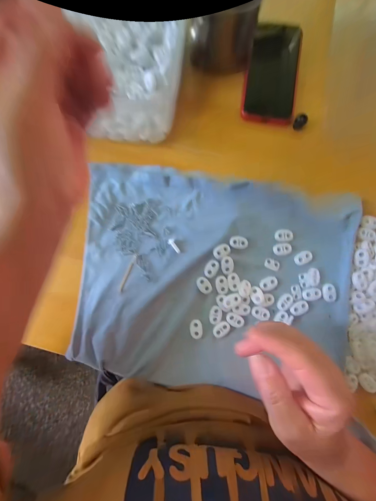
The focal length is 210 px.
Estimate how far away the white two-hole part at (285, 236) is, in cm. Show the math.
Endpoints: (274, 235), (293, 235)
True size ≈ 2.4 cm
Size in pixels = 293 − 274 = 19 px
Depth = focal length × true size ÷ size in pixels = 210 × 2.4 ÷ 19 = 26.5 cm
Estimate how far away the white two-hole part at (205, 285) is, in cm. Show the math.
Endpoints: (199, 277), (209, 293)
True size ≈ 2.3 cm
Size in pixels = √((209 − 199)² + (293 − 277)²) = 19 px
Depth = focal length × true size ÷ size in pixels = 210 × 2.3 ÷ 19 = 25.4 cm
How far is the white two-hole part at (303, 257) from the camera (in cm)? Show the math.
Endpoints: (294, 258), (312, 258)
True size ≈ 2.3 cm
Size in pixels = 312 − 294 = 18 px
Depth = focal length × true size ÷ size in pixels = 210 × 2.3 ÷ 18 = 26.8 cm
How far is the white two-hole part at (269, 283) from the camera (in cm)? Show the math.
Endpoints: (259, 284), (277, 284)
True size ≈ 2.3 cm
Size in pixels = 277 − 259 = 18 px
Depth = focal length × true size ÷ size in pixels = 210 × 2.3 ÷ 18 = 26.8 cm
